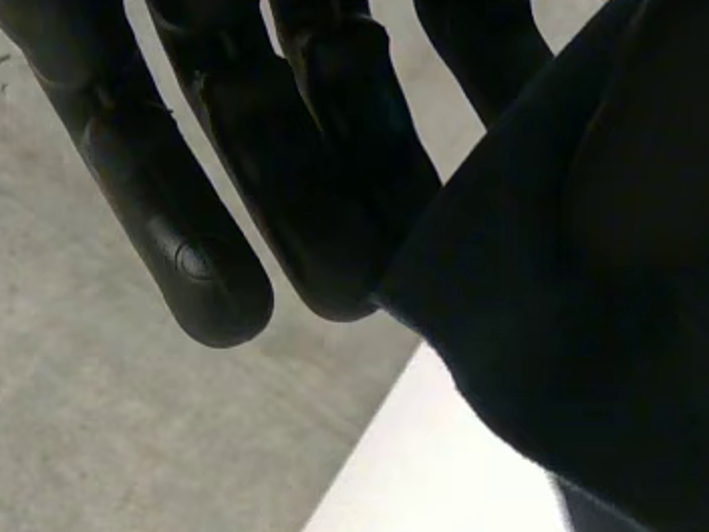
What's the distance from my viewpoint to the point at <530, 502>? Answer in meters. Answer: Depth: 0.426 meters.
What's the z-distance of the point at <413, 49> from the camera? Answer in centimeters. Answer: Estimated at 80.9 centimeters.
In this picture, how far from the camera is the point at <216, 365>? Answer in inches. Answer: Maybe 27.2 inches.
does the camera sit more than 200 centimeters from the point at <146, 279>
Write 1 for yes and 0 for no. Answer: 0
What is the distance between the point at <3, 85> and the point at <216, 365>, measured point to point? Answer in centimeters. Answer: roughly 27.9 centimeters
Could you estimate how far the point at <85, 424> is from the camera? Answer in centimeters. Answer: 64.5 centimeters.
